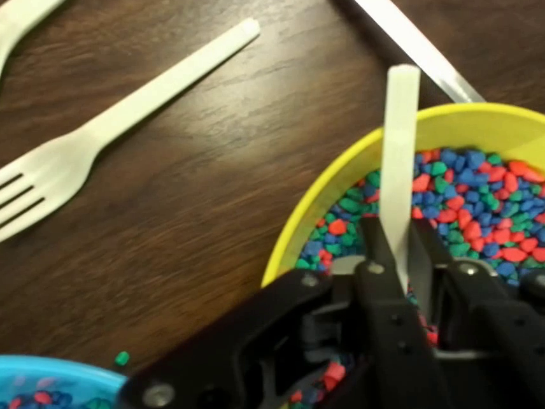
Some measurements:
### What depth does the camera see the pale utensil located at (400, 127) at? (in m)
I'd say 0.159 m.

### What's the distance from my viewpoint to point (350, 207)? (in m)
The camera is 0.204 m from point (350, 207).

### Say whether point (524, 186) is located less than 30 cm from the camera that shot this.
Yes.

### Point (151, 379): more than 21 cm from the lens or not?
No.

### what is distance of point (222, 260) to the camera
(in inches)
Roughly 8.3 in from the viewpoint.

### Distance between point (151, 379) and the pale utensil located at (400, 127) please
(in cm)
My estimate is 11.3 cm.

